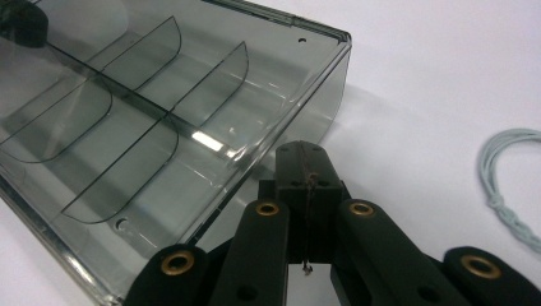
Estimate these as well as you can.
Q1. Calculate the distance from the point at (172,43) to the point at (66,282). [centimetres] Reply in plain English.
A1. Somewhere around 15.6 centimetres.

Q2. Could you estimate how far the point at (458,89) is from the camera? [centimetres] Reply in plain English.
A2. Its depth is about 15.6 centimetres.

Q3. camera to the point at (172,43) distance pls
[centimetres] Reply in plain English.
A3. Depth: 19.6 centimetres.

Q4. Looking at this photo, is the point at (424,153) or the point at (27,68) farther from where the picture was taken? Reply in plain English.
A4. The point at (27,68) lies farther out.

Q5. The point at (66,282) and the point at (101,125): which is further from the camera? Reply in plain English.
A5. The point at (101,125) sits farther back.

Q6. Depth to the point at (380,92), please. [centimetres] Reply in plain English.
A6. 16.1 centimetres or so.

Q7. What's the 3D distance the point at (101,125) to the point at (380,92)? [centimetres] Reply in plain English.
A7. 16.6 centimetres

